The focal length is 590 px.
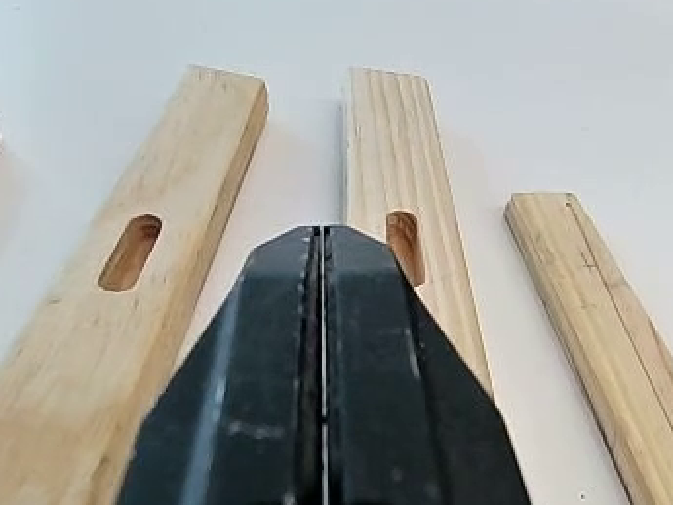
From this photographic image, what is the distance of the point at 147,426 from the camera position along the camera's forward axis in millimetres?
62

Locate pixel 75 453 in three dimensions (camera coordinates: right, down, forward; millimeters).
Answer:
(-55, 42, 125)

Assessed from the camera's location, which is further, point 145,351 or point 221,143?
point 221,143

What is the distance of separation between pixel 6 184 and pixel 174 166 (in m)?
0.065

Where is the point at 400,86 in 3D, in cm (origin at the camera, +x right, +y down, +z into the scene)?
(2.7, -7.1, 25.2)

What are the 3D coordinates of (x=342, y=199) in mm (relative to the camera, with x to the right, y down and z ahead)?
(2, -20, 223)

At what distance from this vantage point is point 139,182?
195mm

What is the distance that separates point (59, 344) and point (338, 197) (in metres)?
0.114

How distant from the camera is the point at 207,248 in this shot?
184 mm

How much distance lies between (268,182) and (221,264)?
1.85 inches

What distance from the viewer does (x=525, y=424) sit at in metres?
0.161

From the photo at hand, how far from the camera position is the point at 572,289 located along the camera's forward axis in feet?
0.607

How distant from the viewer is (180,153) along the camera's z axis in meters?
0.209

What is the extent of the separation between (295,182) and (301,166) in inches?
0.43

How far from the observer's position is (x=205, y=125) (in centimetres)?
22.3

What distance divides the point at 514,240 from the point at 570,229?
0.74 inches

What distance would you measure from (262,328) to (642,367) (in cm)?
13.7

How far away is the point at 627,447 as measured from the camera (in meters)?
0.151

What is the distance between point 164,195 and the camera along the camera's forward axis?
19.1 centimetres
